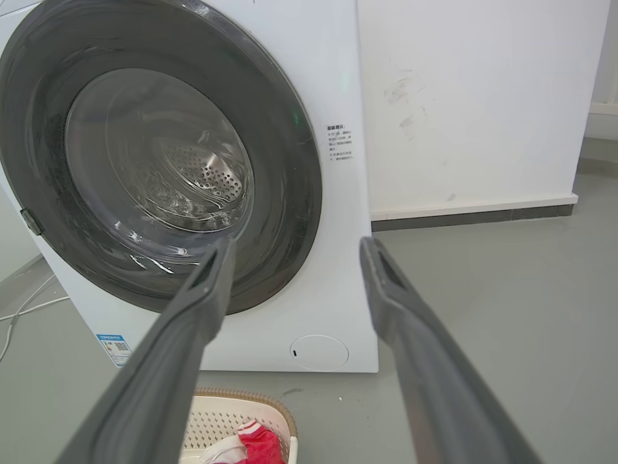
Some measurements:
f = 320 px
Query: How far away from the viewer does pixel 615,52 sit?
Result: 116 cm
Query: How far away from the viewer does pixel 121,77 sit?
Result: 41 cm
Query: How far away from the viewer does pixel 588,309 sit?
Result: 74 cm
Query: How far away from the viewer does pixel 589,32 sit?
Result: 81 cm
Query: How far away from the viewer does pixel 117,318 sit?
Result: 63 cm
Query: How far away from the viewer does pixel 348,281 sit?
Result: 53 cm
